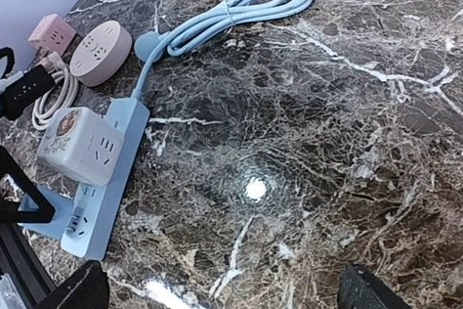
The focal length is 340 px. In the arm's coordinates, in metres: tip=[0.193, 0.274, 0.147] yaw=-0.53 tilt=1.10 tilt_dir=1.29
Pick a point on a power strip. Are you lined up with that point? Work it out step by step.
Power strip: pixel (104, 211)
Where the gripper would land, going straight down: (315, 294)
Offset right in the image ~ -0.187 m
Offset up in the image ~ 0.077 m
Image right, in the arm's axes = (cos(yaw), sin(yaw)) = (cos(-0.53), sin(-0.53)) = (0.863, -0.506)
Image up, in the arm's axes = (-sin(yaw), cos(yaw)) = (0.506, 0.863)
Move = offset right * image right + offset up * image up = -0.187 * (0.863, -0.506) + 0.077 * (0.506, 0.863) = (-0.122, 0.161) m
New position = tip + move = (0.193, 0.274) + (-0.122, 0.161) = (0.071, 0.435) m
Distance to move = sqrt((-0.122)**2 + 0.161**2) = 0.202 m
Lined up (within 0.02 m)? 0.202 >= 0.02, so no
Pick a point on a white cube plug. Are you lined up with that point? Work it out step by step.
White cube plug: pixel (81, 142)
Where the gripper would land, going straight down: (315, 294)
Offset right in the image ~ -0.168 m
Offset up in the image ~ 0.120 m
Image right, in the arm's axes = (cos(yaw), sin(yaw)) = (cos(-0.53), sin(-0.53)) = (0.863, -0.506)
Image up, in the arm's axes = (-sin(yaw), cos(yaw)) = (0.506, 0.863)
Move = offset right * image right + offset up * image up = -0.168 * (0.863, -0.506) + 0.120 * (0.506, 0.863) = (-0.084, 0.189) m
New position = tip + move = (0.193, 0.274) + (-0.084, 0.189) = (0.109, 0.463) m
Distance to move = sqrt((-0.084)**2 + 0.189**2) = 0.207 m
Lined up (within 0.02 m)? 0.207 >= 0.02, so no
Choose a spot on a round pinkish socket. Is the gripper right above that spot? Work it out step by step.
Round pinkish socket: pixel (101, 52)
Where the gripper would land, going straight down: (315, 294)
Offset right in the image ~ -0.240 m
Offset up in the image ~ 0.300 m
Image right, in the arm's axes = (cos(yaw), sin(yaw)) = (cos(-0.53), sin(-0.53)) = (0.863, -0.506)
Image up, in the arm's axes = (-sin(yaw), cos(yaw)) = (0.506, 0.863)
Move = offset right * image right + offset up * image up = -0.240 * (0.863, -0.506) + 0.300 * (0.506, 0.863) = (-0.055, 0.380) m
New position = tip + move = (0.193, 0.274) + (-0.055, 0.380) = (0.138, 0.654) m
Distance to move = sqrt((-0.055)**2 + 0.380**2) = 0.384 m
Lined up (within 0.02 m)? 0.384 >= 0.02, so no
